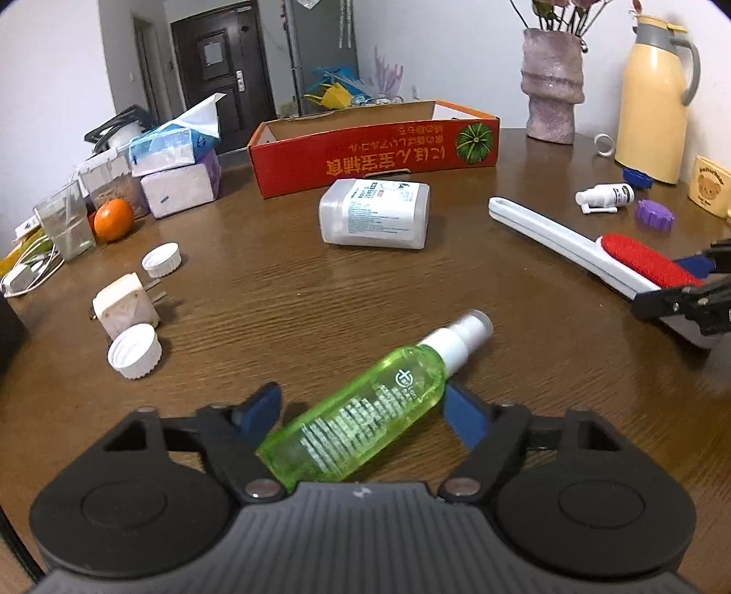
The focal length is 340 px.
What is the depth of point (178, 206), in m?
0.415
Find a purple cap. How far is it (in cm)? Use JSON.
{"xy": [651, 213], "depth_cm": 28.0}
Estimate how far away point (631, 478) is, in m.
0.049
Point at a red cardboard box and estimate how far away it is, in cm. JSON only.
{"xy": [303, 153], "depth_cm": 37.4}
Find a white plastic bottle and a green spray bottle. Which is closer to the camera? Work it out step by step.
White plastic bottle: at (379, 213), depth ~ 25.2 cm
Green spray bottle: at (328, 442), depth ~ 11.8 cm
Compare the depths: 11.8 < 25.2
Closer: green spray bottle
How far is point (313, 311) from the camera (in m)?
0.228
